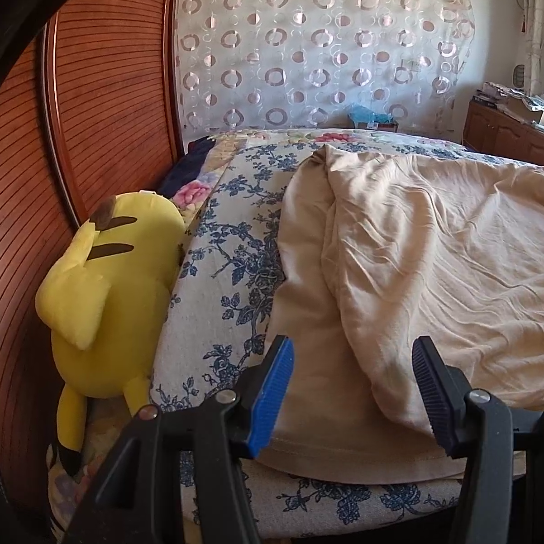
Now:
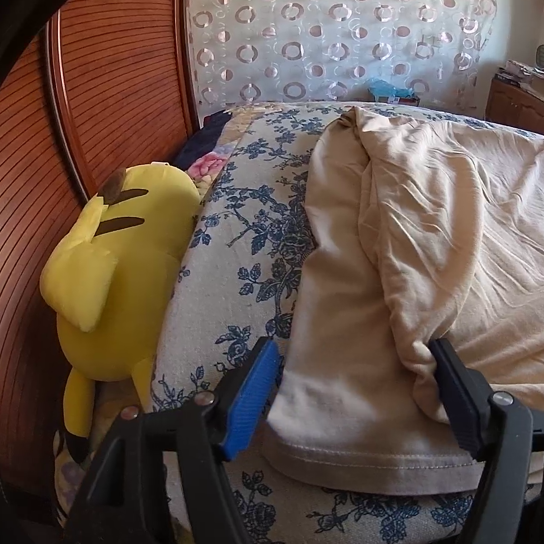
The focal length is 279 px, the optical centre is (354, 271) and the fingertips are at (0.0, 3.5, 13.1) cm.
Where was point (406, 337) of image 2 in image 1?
[362, 353]
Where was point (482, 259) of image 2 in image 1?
[431, 285]
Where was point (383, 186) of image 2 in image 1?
[343, 225]
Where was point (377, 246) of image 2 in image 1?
[335, 278]
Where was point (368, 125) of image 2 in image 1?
[336, 164]
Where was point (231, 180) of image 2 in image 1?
[213, 216]
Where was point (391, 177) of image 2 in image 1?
[350, 216]
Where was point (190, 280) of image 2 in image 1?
[181, 306]
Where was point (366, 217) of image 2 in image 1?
[328, 253]
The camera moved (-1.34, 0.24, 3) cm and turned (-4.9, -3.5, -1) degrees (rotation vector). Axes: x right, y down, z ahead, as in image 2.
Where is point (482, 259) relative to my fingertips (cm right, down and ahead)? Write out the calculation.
In image 1: (431, 285)
Lens distortion: too large to triangulate
Depth by eye ~ 15.3 cm
Right of the camera ~ 7.6 cm
Down from the camera ~ -0.7 cm
Offset = (right, down, depth) - fingertips = (7.6, -0.7, 15.3) - (0.0, 3.5, 13.1) = (7.6, -4.2, 2.2) cm
Would the fingertips close on that exact spot? no
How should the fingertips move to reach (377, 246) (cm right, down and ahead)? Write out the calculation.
In image 1: (335, 278)
Lens distortion: small
With the camera's turn undone = (335, 278) rotated by (4.9, 3.5, 1) degrees = (352, 254)
Disparity in x = 352 - 377 = -25 px
Pixels from centre = 352 - 354 = -2 px
Depth = (focal length * move right - pixels from centre * move ahead) / disparity = (279 * (-1.34) - (-2) * 3) / (-25) = (-373.86 - (-6)) / (-25) = -367.86 / (-25) = 14.7 cm
Right of the camera = (x - centre x) * depth / focal length = (377 - 354) * 14.7 / 279 = 1.2 cm
Down from the camera = (y - centre y) * depth / focal length = (246 - 271) * 14.7 / 279 = -1.3 cm
Offset = (right, down, depth) - fingertips = (1.2, -1.3, 14.7) - (0.0, 3.5, 13.1) = (1.2, -4.8, 1.6) cm
Would the fingertips close on that exact spot? no
